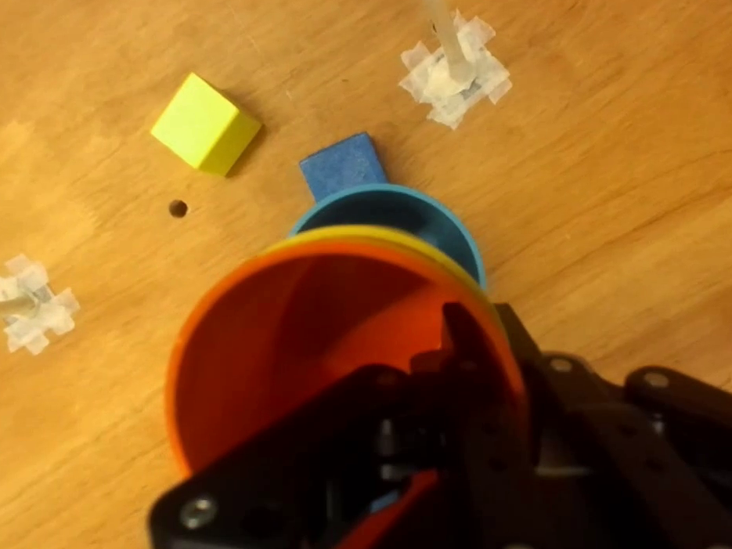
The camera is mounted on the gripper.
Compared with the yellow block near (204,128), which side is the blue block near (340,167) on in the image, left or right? right
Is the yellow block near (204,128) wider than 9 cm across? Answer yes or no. no
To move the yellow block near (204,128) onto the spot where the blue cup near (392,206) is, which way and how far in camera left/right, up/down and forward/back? 8.3 cm right, then 4.0 cm down, then 4.1 cm back
